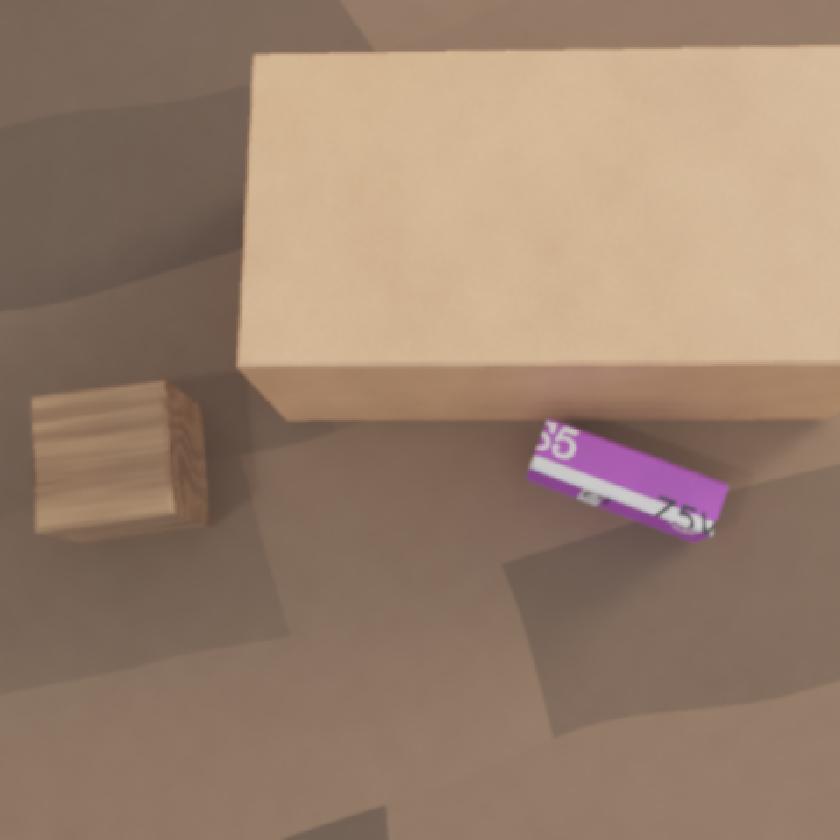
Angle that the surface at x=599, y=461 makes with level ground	0°
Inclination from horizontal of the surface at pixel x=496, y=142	0°
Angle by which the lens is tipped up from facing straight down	13°
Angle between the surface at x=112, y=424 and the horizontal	0°
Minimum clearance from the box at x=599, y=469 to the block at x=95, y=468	3.8in
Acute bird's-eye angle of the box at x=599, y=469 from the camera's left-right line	22°
